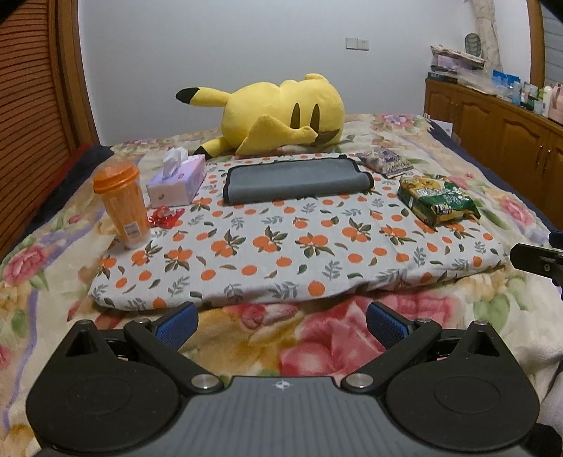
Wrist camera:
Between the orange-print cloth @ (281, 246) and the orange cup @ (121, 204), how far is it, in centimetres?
26.1 centimetres.
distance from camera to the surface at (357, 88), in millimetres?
1622 millimetres.
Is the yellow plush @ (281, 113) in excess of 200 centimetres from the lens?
No.
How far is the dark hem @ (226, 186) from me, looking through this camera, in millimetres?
503 millimetres.
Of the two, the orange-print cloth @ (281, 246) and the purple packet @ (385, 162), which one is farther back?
The purple packet.
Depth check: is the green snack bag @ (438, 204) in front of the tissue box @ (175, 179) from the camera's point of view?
Yes.
